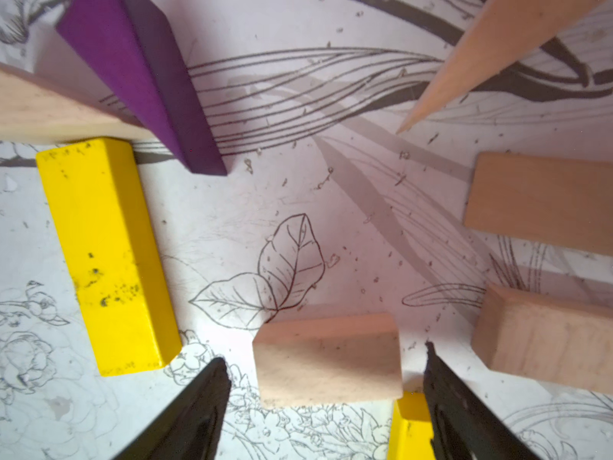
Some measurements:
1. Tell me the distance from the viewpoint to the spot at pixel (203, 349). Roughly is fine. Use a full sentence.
Along the camera's viewing axis, the spot at pixel (203, 349) is 0.13 meters out.
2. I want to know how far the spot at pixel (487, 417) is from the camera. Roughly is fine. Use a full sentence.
The spot at pixel (487, 417) sits 0.06 meters from the camera.
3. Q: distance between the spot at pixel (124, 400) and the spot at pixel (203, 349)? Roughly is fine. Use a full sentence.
The distance of the spot at pixel (124, 400) from the spot at pixel (203, 349) is about 0.05 meters.
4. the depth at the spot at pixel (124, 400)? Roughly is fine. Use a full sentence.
Seen from the camera, the spot at pixel (124, 400) lies at a depth of 0.14 meters.
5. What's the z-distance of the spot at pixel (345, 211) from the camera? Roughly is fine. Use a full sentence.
The spot at pixel (345, 211) lies at roughly 0.11 meters from the camera.
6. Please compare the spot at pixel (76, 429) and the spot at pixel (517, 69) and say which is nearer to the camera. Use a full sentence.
In this photo, of the spot at pixel (76, 429) and the spot at pixel (517, 69), the one closer to the camera is the spot at pixel (517, 69).
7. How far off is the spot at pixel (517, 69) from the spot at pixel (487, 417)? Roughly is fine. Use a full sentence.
The Euclidean distance from the spot at pixel (487, 417) to the spot at pixel (517, 69) measures 0.11 meters.
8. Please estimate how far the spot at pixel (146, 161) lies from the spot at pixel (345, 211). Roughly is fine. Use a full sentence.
The segment joining the spot at pixel (146, 161) and the spot at pixel (345, 211) has a length of 0.09 meters.
